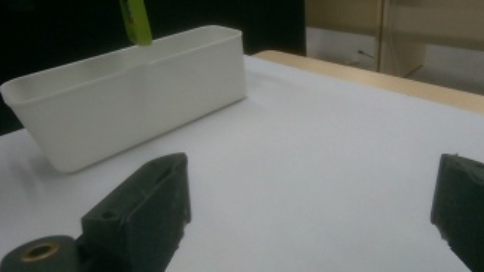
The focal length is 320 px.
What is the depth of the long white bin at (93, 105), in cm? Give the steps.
Actual size ~ 25.7 cm
Edges: (27, 129), (243, 69)
Apparent size = sqrt((243 - 27)**2 + (129 - 69)**2) = 224 px
Depth = focal length * actual size / apparent size = 320 * 25.7 / 224 = 36.7 cm
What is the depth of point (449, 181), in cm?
9.1
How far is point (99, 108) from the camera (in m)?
0.348
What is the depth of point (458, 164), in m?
0.088
